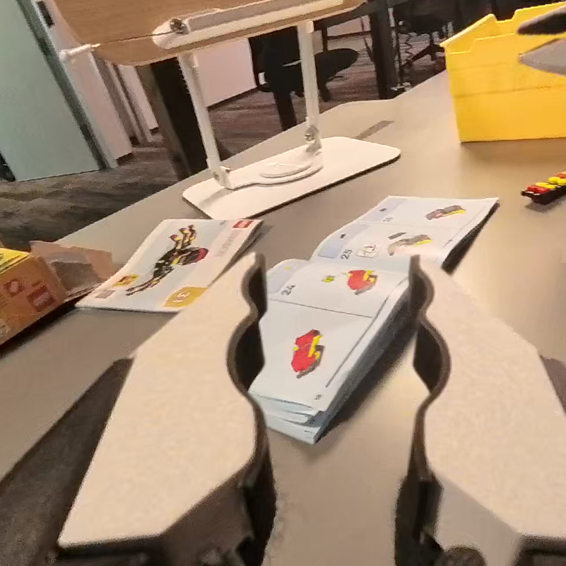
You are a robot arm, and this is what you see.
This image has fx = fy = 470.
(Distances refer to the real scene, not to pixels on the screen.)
Estimate the distance that separates the point at (500, 307) and the point at (157, 489). A rough figure will do. -> roughly 0.24 meters
Depth estimate for the point at (121, 84), please. A rough figure will do. -> About 4.59 meters from the camera.
What's the camera's distance to the point at (133, 426)? A rough figure will do. -> I'd say 0.08 meters.
Is the point at (500, 307) out past 0.6 meters from the camera? -> no
Is it the point at (472, 53) or the point at (157, 489) that's closer to the camera? -> The point at (157, 489) sits closer.
What's the depth of the point at (94, 459) in this frame? A rough figure will do. -> I'd estimate 0.08 meters.
